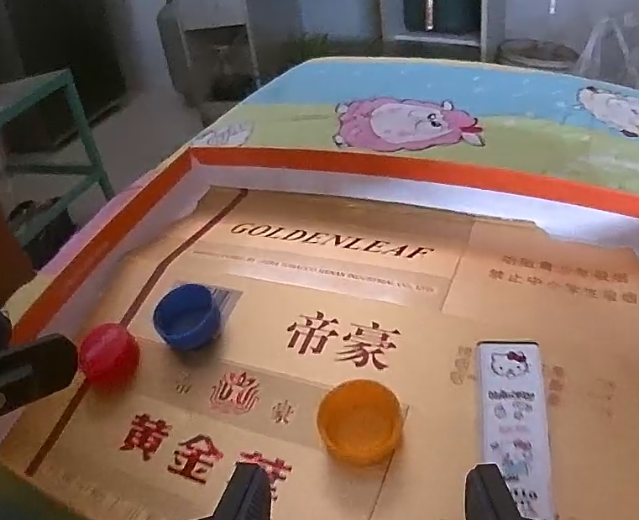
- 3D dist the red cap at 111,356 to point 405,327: 132 mm
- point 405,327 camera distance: 217 mm
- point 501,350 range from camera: 185 mm
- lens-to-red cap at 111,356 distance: 220 mm
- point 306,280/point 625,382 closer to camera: point 625,382
